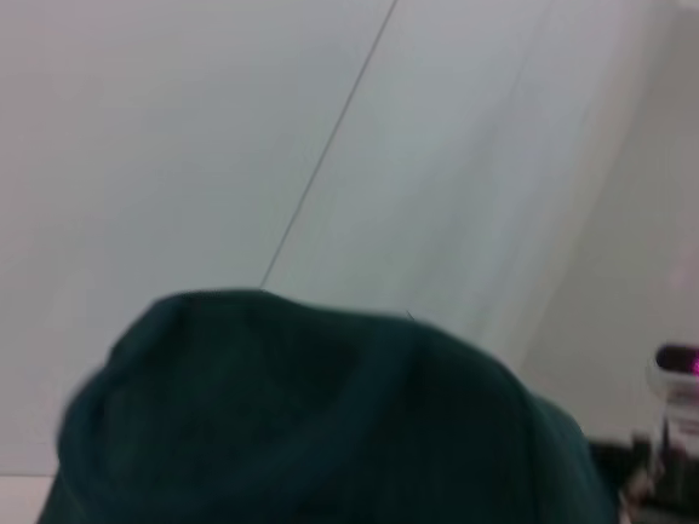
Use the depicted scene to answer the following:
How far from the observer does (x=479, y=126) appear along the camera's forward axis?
1.002m

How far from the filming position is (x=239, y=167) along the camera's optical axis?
631 millimetres

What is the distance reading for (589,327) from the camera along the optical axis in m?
1.632

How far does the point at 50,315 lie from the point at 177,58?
0.674ft

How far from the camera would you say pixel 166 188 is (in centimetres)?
57.0

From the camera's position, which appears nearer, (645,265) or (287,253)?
(287,253)

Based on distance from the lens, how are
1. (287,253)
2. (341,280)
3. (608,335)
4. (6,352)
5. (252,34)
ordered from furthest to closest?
(608,335)
(341,280)
(287,253)
(252,34)
(6,352)

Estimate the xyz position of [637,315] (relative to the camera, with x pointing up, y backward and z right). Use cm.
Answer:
(-11.4, -160.5, 61.5)

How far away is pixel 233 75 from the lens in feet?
1.930

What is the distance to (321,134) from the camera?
71.4 cm

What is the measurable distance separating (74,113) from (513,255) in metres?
0.969

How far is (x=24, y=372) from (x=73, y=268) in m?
0.081

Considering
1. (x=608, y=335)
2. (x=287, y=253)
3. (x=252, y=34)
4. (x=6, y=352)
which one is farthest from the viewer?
(x=608, y=335)

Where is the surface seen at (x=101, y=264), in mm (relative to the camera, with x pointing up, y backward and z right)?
(-2, -543, -184)

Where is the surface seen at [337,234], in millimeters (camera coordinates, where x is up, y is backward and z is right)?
(30, -800, -13)

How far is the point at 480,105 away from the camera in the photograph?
0.983 m

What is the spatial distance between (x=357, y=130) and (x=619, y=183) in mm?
1079

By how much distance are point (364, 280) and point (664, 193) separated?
1.014 metres

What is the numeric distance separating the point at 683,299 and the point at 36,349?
140.6 centimetres

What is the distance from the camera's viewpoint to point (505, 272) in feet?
4.346

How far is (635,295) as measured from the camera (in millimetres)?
1613

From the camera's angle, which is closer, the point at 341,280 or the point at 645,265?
the point at 341,280

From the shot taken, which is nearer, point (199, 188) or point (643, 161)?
point (199, 188)
